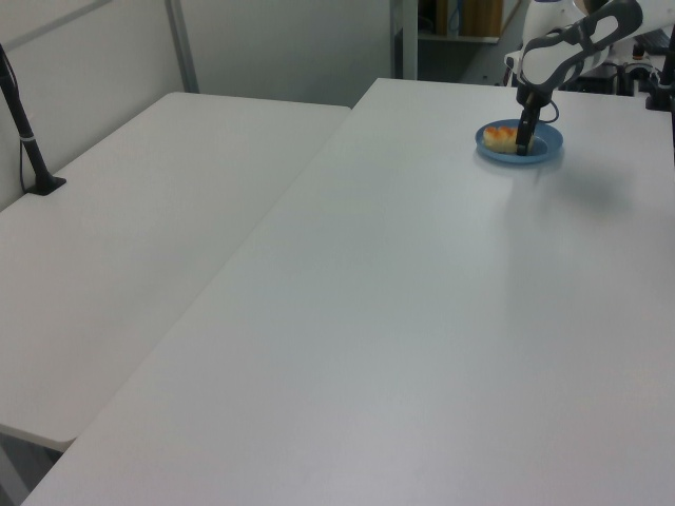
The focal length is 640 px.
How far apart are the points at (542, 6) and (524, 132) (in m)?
0.267
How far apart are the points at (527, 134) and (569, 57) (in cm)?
27.0
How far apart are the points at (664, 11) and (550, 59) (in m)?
0.204
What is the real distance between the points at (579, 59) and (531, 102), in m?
0.246
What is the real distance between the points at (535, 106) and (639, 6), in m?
0.368
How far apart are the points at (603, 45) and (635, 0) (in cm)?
8.5
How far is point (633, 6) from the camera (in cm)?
103.8
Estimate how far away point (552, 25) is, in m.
1.257
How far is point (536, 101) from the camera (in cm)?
138.2
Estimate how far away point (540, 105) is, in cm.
139.0
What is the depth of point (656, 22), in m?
1.046
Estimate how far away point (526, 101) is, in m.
1.391
